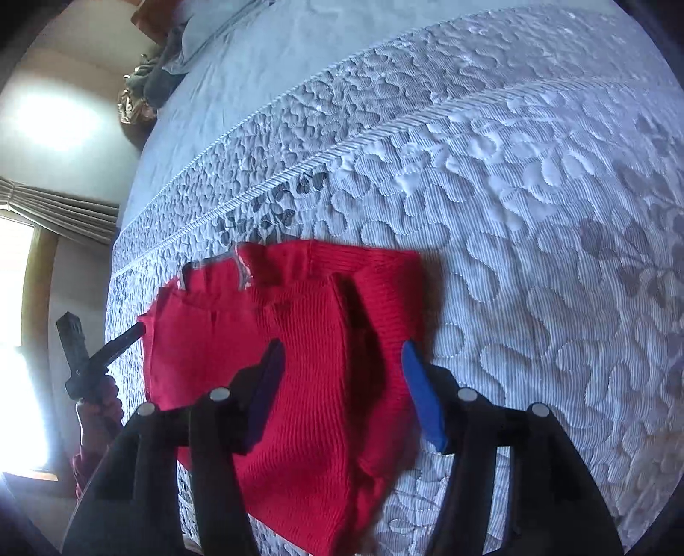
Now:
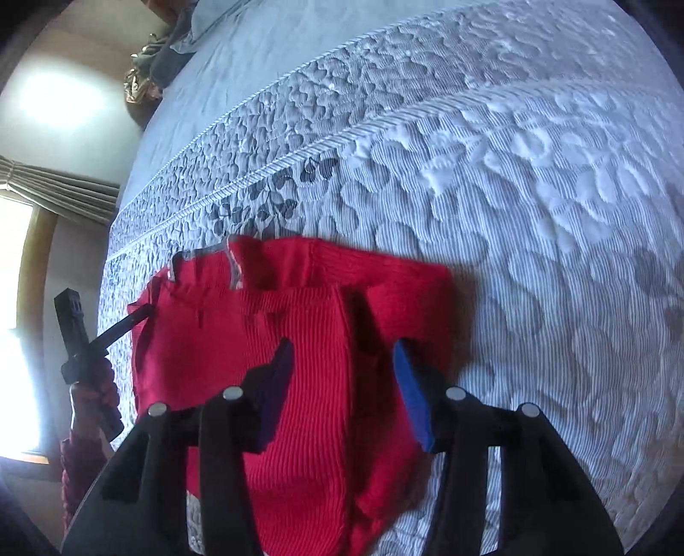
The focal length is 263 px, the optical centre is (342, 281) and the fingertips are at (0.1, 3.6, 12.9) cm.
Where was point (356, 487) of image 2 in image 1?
[358, 447]
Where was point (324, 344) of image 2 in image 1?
[323, 325]
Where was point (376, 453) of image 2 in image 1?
[374, 416]
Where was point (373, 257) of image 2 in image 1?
[360, 251]
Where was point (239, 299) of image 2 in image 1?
[248, 297]
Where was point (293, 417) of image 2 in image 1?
[299, 393]
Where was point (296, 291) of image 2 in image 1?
[298, 283]
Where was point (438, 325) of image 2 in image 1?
[411, 297]
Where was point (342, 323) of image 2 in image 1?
[337, 306]
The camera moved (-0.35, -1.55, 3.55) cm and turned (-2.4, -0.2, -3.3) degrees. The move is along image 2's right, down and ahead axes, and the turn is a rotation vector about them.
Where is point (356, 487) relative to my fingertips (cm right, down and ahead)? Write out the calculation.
Match in image 1: (358, 447)
Lens distortion: too large to triangulate
Depth by eye ≈ 11.8 cm
Right of the camera ≈ 0.8 cm
Down from the camera ≈ 12.0 cm
From the fingertips = (right, down, depth) - fingertips = (0.8, 12.0, 11.8) - (0.1, 3.6, 12.9) = (0.7, 8.4, -1.1) cm
Is that point where the fingertips would close? no
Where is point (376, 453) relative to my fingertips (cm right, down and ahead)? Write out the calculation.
Match in image 1: (374, 416)
Lens distortion: too large to triangulate
Depth by eye ≈ 12.1 cm
Right of the camera ≈ 1.9 cm
Down from the camera ≈ 9.5 cm
From the fingertips = (right, down, depth) - fingertips = (1.9, 9.5, 12.1) - (0.1, 3.6, 12.9) = (1.8, 5.9, -0.8) cm
Is that point where the fingertips would close? no
